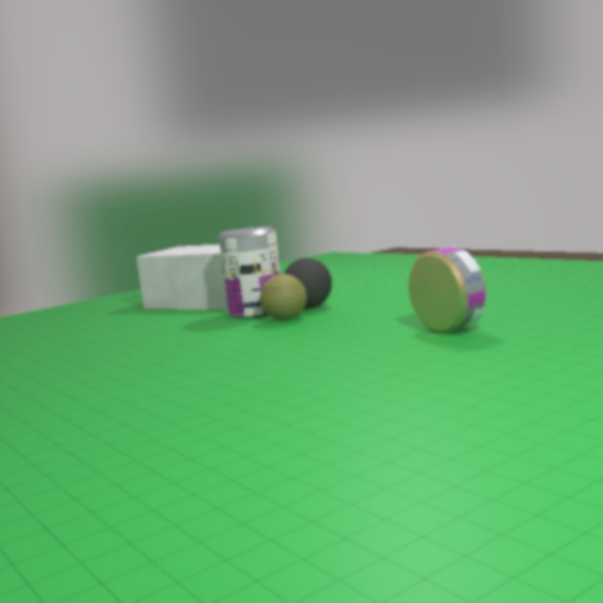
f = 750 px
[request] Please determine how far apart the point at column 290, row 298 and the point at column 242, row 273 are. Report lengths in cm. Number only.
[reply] 8.6
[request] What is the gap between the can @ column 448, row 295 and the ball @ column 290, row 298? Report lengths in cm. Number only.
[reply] 15.2
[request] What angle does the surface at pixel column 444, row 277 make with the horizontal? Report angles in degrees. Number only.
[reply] 89
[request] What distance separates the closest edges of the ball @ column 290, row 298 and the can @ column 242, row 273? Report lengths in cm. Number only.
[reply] 1.1
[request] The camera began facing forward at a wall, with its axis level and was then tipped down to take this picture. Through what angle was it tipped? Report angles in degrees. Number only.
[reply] 10
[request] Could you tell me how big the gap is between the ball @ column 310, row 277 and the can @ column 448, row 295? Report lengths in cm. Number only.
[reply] 17.3
